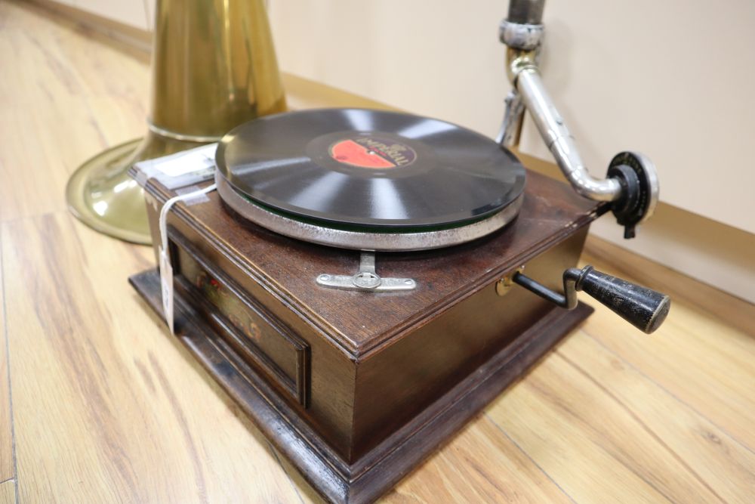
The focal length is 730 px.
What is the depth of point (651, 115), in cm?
76.8
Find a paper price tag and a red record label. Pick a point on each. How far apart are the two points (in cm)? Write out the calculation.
Paper price tag: pixel (167, 288), depth ≈ 66.7 cm
Red record label: pixel (372, 153), depth ≈ 66.0 cm
Offset across the image ≈ 22.5 cm
Depth offset = 66.7 - 66.0 = 0.7 cm
Straight-line distance = √(offset across the image² + depth offset²) = √(22.5² + 0.7²) = 22.5 cm
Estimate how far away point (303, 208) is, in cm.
56.4
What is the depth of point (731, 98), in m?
0.71
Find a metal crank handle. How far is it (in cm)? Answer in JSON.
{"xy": [608, 294], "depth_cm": 53.8}
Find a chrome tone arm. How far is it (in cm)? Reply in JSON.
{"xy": [561, 138], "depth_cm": 70.1}
